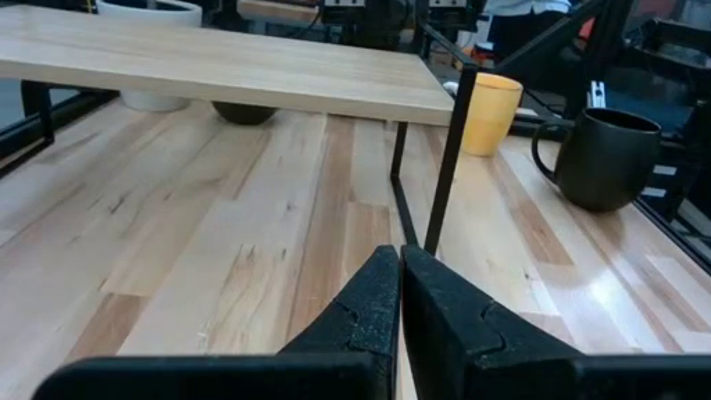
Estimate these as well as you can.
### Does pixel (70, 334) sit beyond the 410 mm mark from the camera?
no

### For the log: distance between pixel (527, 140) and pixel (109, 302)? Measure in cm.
64.4 cm

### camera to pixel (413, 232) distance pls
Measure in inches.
17.5 in

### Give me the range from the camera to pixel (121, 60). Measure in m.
0.317 m

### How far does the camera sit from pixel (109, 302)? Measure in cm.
31.5 cm

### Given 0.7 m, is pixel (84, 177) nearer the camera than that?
yes

